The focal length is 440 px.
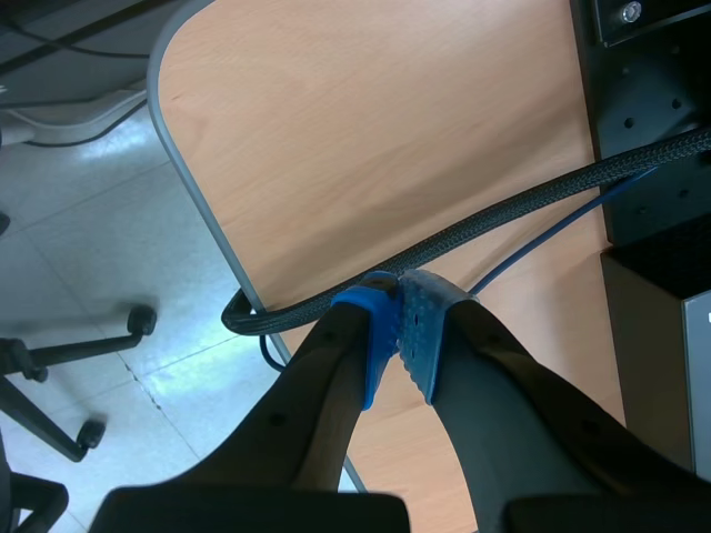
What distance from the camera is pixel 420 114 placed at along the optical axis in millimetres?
258

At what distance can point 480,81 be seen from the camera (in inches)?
10.00

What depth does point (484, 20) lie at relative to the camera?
0.24 m

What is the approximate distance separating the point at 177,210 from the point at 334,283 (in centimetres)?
77.3

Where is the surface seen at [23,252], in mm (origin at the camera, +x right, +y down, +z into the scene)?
(-740, -50, 955)

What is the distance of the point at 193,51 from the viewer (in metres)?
0.23

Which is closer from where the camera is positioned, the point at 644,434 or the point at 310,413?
the point at 310,413

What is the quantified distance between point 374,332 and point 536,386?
4.3 centimetres

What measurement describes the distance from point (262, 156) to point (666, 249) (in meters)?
0.26

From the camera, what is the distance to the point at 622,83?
256mm

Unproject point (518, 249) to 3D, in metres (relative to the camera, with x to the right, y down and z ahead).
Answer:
(0.110, -0.018, 0.301)

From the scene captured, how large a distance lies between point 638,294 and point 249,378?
3.290 ft

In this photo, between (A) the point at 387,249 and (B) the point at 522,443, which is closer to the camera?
(B) the point at 522,443

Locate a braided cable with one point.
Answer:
(478,229)

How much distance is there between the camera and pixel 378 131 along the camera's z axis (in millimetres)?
259

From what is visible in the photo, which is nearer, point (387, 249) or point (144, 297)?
point (387, 249)

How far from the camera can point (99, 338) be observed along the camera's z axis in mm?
1048

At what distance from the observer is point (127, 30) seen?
46.4 centimetres
